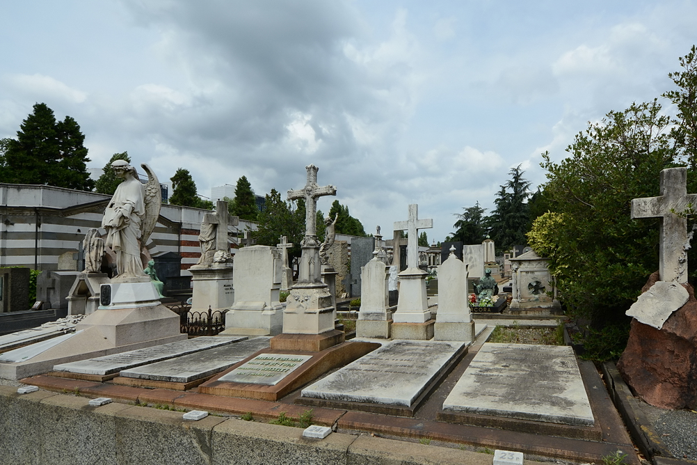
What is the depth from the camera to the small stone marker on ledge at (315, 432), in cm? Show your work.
Opposite edges: (303, 430), (331, 432)
Actual span across the line of sight: about 19.8 cm
Span in the image = sqrt((331 - 303)^2 + (432 - 430)^2) = 28 px
Focal length: about 380 px
Distance = focal length * actual span / span in the image = 380 * 19.8 / 28 = 268.7 cm
